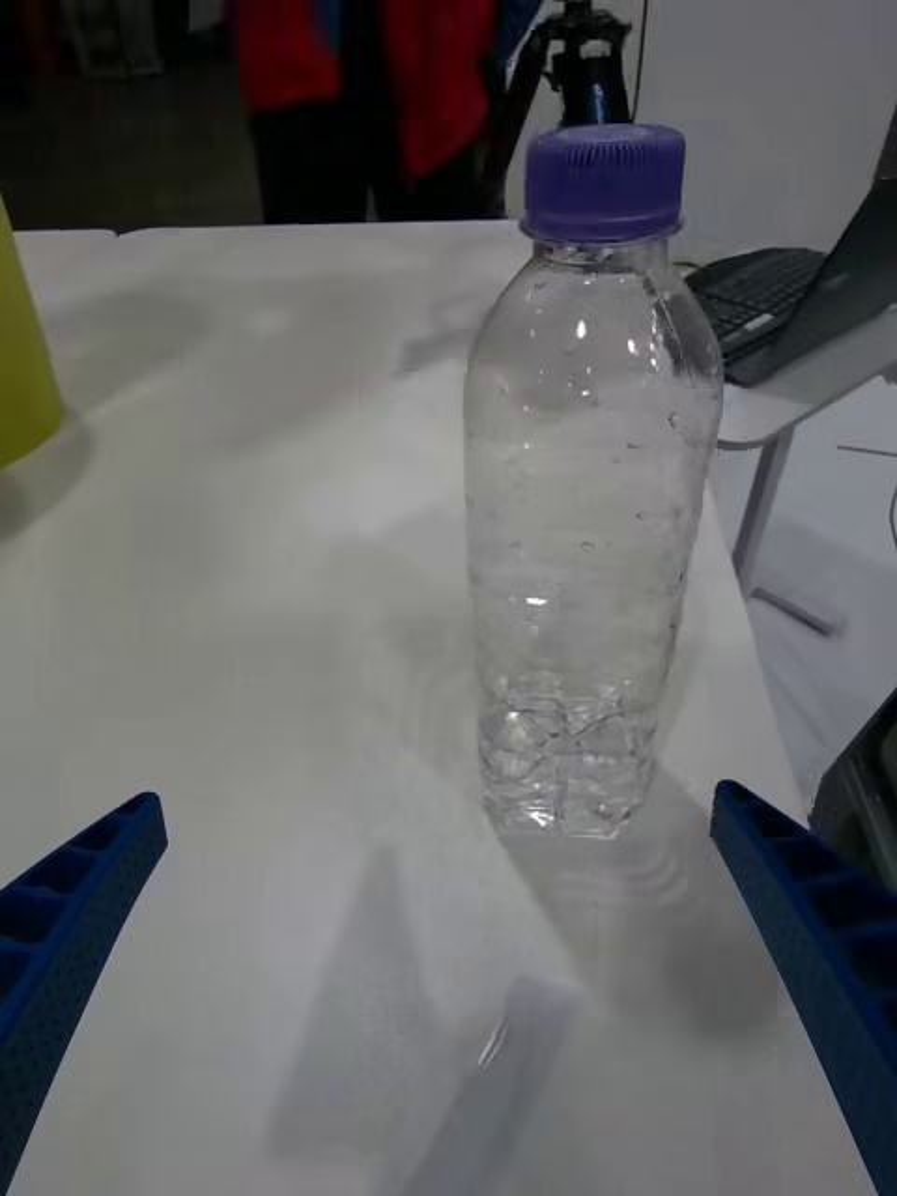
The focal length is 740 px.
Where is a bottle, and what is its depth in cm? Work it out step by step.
Pixel: (585, 526)
Edge pixels: (466, 482), (703, 482)
Size in pixels = 703 − 466 = 237 px
Real size ≈ 5.6 cm
Depth = focal length × real size / size in pixels = 740 × 5.6 / 237 = 17.5 cm
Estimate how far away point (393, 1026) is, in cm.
21.6
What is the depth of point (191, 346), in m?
0.600
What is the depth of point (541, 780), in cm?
24.8
